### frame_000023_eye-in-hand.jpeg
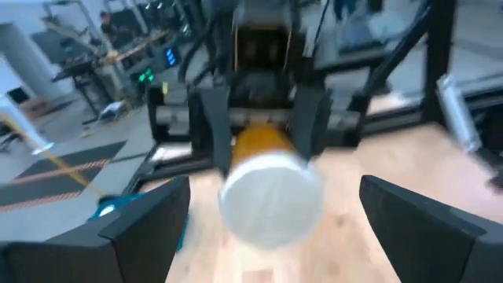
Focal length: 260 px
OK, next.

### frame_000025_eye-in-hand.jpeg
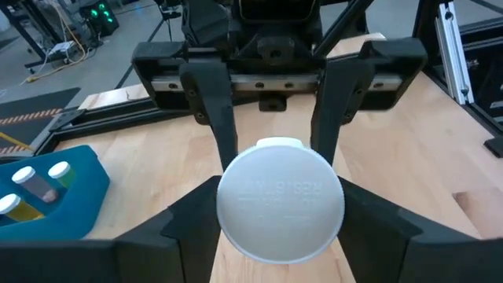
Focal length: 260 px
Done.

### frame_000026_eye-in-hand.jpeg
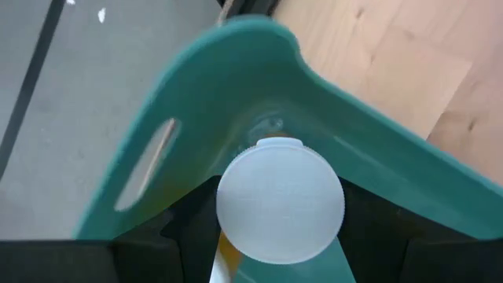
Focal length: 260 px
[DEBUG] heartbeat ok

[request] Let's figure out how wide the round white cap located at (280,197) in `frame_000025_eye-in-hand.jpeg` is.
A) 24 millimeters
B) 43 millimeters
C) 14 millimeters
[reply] B
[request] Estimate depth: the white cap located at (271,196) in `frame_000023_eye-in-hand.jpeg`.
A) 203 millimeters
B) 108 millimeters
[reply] B
